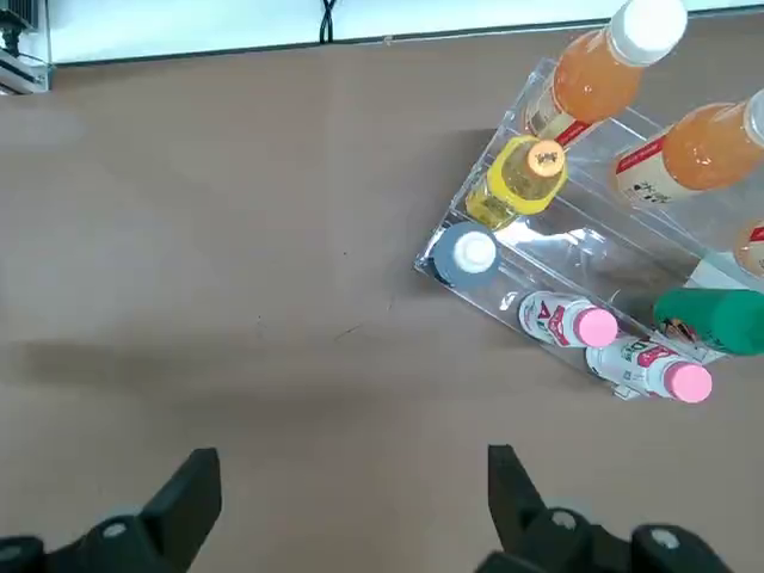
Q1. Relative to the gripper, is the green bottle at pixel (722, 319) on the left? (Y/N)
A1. N

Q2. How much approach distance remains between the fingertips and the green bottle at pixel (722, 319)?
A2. 28.7 centimetres

